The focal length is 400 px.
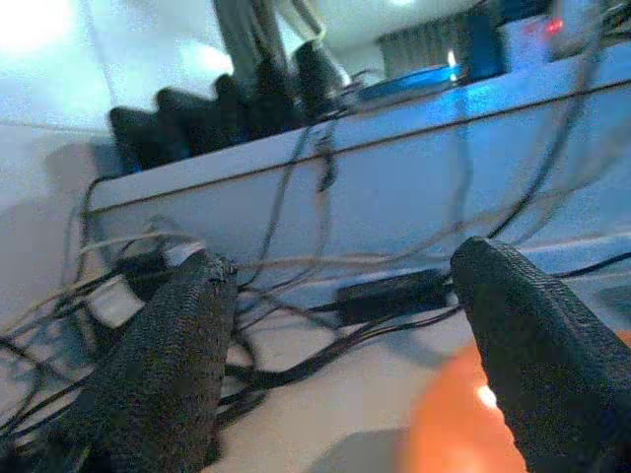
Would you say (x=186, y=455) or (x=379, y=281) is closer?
(x=186, y=455)

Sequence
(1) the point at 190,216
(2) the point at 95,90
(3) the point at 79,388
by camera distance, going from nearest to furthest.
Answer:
(3) the point at 79,388 → (1) the point at 190,216 → (2) the point at 95,90

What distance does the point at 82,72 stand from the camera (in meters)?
0.639

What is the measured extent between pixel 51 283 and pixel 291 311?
31.6cm

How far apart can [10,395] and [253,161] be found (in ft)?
1.244

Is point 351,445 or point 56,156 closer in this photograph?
point 351,445

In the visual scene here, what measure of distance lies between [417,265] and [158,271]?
0.308m

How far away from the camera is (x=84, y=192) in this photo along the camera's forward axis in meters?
0.589

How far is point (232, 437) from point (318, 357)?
0.110 metres

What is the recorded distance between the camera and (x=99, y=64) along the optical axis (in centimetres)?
67.7

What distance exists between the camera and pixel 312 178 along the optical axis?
1.615ft

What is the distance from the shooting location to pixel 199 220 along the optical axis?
548 millimetres

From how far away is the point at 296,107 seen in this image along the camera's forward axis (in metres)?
0.536

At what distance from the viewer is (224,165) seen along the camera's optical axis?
0.514 meters

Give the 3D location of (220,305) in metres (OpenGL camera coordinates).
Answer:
(-0.022, -0.015, -0.089)

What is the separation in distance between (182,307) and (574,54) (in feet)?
1.634

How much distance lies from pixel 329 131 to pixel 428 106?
0.113 m

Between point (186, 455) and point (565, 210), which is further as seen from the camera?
point (565, 210)

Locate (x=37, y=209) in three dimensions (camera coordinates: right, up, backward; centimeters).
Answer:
(-37.1, 4.1, -52.2)

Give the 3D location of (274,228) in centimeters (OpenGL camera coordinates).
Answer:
(-5.7, 1.5, -51.8)

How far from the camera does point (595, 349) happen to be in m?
0.061

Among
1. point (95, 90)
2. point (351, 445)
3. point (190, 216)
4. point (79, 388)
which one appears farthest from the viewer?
point (95, 90)

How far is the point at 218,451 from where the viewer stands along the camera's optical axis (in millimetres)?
289
